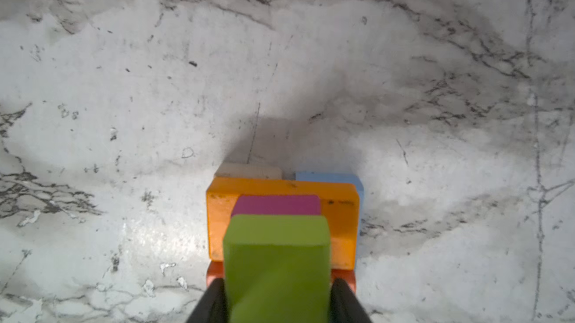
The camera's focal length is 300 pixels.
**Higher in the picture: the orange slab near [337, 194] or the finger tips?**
the orange slab near [337, 194]

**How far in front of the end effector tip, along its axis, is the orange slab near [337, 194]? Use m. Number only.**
0.027

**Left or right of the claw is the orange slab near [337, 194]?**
right

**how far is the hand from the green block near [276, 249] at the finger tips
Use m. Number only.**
0.024

